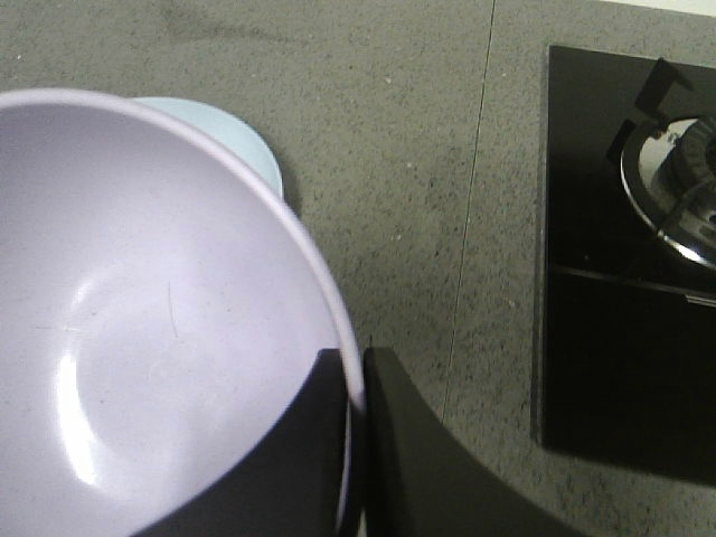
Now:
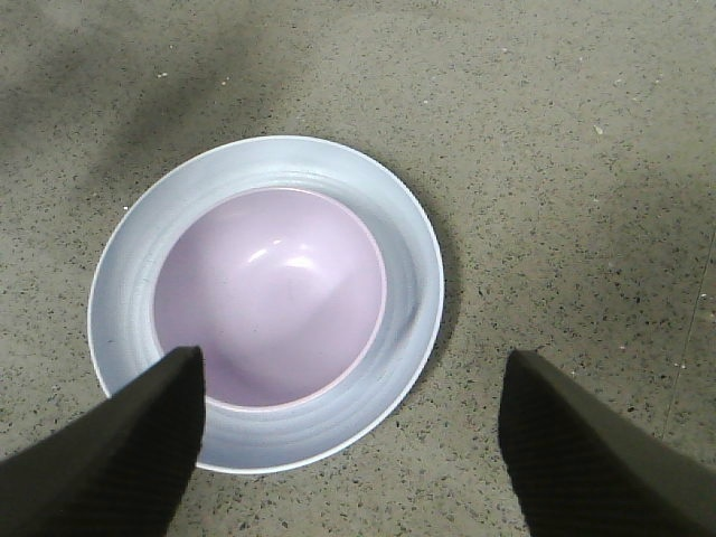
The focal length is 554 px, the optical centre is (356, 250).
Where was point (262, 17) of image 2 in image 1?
[102, 30]
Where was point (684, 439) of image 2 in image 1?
[474, 260]
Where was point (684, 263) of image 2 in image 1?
[458, 154]
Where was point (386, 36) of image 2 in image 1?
[213, 34]
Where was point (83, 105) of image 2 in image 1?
out of view
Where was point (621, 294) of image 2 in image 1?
[418, 180]
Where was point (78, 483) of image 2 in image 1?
on the gripper
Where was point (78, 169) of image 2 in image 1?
out of view
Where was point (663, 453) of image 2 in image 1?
on the gripper
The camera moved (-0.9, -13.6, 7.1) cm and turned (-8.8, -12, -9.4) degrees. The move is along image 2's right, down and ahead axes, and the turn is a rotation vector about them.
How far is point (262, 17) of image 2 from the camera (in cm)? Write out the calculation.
Match in image 1: (102, 30)
Lens distortion: small
Corrected for the turn = (102, 30) rotated by (8.8, 12, 9.4) degrees = (263, -88)
Shift in y = -88 - 17 = -105 px
Pixels from centre = -88 - 250 = -338 px
Depth = (focal length · move down - pixels from centre · move ahead) / shift = (554 · (-13.6) - (-338) · 7.1) / (-105) = (-7534.4 - (-2399.8)) / (-105) = -5134.6 / (-105) = 48.9 cm
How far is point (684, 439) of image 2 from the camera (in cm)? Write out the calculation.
Match in image 1: (474, 260)
Lens distortion: small
Corrected for the turn = (474, 260) rotated by (8.8, 12, 9.4) degrees = (608, 203)
Shift in y = 203 - 439 = -236 px
Pixels from centre = 203 - 250 = -47 px
Depth = (focal length · move down - pixels from centre · move ahead) / shift = (554 · (-13.6) - (-47) · 7.1) / (-236) = (-7534.4 - (-333.7)) / (-236) = -7200.7 / (-236) = 30.5 cm
